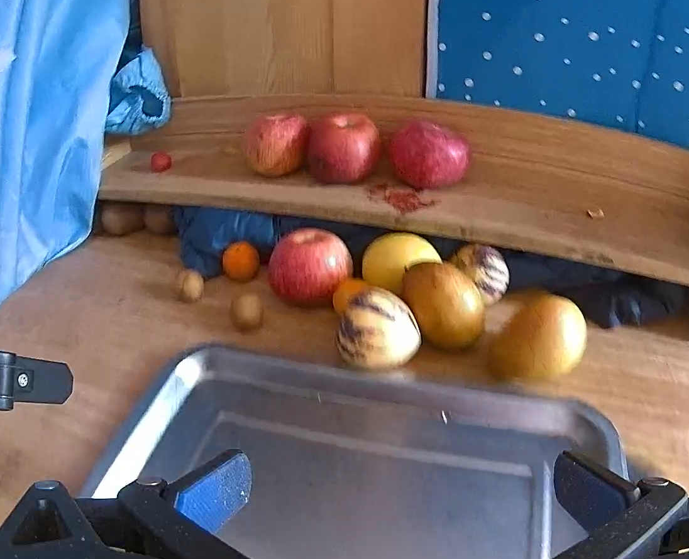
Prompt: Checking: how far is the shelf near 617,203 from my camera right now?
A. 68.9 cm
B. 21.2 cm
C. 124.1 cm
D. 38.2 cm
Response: D

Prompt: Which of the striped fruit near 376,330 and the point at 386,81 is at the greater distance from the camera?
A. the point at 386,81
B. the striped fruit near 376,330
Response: A

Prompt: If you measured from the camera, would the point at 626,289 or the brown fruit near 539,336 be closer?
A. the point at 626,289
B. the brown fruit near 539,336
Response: B

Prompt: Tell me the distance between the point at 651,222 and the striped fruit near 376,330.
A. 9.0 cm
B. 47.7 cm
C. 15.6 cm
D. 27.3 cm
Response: D

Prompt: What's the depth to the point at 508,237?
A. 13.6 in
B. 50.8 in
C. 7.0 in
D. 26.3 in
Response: A

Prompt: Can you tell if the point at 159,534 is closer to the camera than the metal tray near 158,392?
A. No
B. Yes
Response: B

